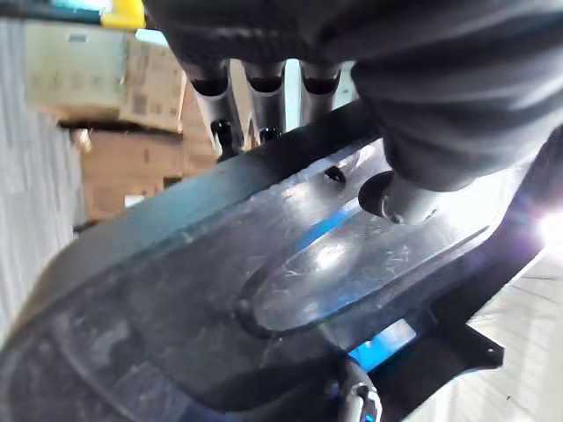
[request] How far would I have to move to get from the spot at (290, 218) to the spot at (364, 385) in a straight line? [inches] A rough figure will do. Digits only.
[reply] 6
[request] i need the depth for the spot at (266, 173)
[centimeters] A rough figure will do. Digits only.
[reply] 9
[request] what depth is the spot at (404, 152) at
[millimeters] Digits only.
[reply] 69
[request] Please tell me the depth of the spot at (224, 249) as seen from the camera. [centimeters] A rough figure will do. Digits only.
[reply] 14
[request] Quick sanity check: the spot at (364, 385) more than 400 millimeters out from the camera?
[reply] no
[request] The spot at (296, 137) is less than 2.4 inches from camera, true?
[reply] no
